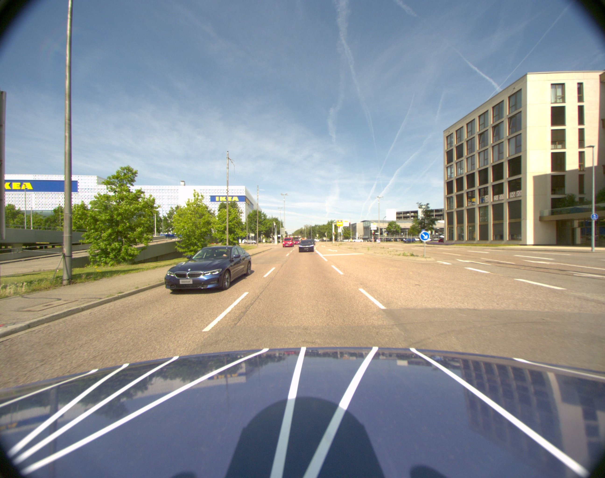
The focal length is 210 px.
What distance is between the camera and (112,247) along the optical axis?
13.5m

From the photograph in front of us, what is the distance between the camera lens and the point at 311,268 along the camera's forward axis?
13.4m

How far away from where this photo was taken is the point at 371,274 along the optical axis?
10361 mm

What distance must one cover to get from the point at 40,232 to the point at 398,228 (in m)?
82.3

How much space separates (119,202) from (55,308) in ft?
38.5

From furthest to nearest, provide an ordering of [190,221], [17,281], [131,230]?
1. [190,221]
2. [131,230]
3. [17,281]

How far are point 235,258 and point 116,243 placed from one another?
39.2ft

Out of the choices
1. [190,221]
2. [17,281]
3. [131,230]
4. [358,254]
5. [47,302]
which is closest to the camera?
[47,302]

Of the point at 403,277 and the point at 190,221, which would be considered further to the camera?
the point at 190,221

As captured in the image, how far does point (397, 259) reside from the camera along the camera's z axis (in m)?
15.7

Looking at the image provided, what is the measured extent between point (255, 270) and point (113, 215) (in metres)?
9.80

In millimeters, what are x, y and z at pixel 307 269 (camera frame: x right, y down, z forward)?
(254, 1833, 13957)

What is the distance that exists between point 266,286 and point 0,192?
8.01 m

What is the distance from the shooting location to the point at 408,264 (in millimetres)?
13674

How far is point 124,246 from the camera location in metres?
14.3

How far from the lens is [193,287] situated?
20.7ft

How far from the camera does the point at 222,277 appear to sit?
21.8 ft

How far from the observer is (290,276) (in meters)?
10.2

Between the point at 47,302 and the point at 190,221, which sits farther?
the point at 190,221

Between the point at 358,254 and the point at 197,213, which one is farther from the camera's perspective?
the point at 197,213

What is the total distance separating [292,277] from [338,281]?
197 centimetres

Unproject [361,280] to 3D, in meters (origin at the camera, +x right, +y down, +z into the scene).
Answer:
(2.41, 1.62, 8.89)

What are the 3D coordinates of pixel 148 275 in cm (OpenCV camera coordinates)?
(-742, 164, 1017)
